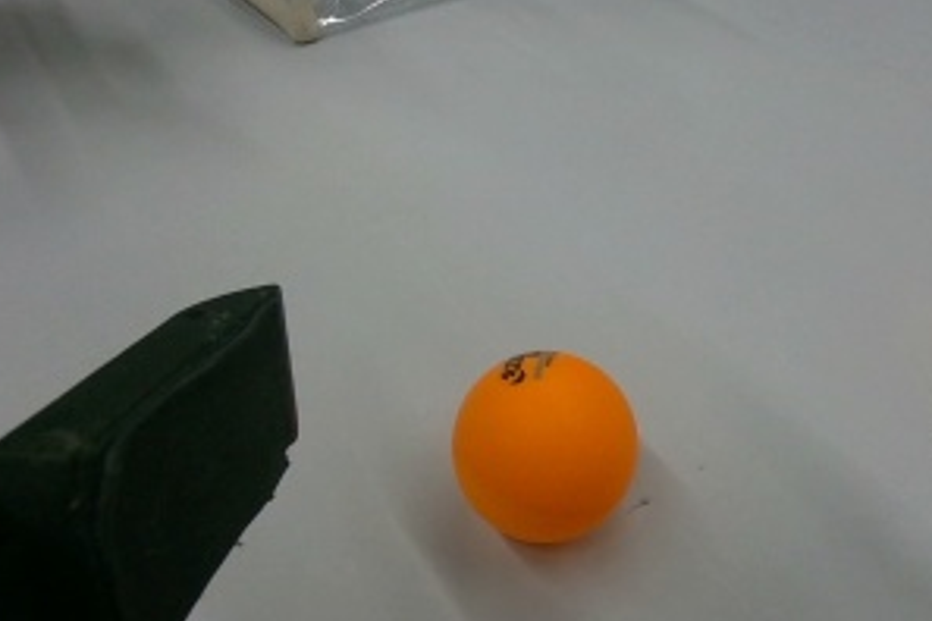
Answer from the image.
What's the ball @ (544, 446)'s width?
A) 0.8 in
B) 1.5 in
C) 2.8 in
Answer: B)
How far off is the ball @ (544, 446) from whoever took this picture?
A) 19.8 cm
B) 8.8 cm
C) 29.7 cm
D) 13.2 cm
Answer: D)
